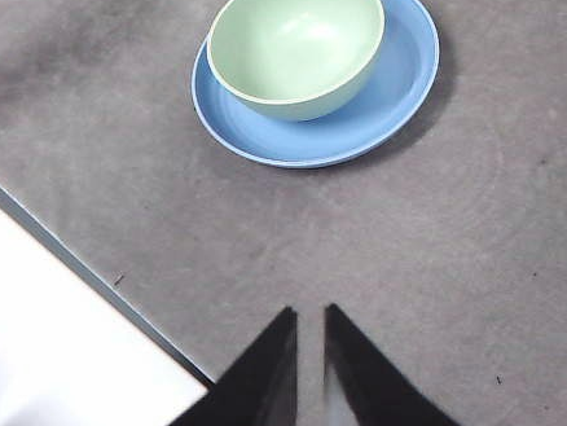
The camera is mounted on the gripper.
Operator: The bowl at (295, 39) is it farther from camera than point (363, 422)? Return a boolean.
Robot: True
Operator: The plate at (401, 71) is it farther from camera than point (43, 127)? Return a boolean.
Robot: False
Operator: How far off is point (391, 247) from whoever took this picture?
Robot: Roughly 15.6 inches
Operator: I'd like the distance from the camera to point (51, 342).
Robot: Roughly 16.7 inches
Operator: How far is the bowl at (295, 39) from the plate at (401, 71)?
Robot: Roughly 3.7 inches
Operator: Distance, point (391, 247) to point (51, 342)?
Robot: Roughly 9.7 inches
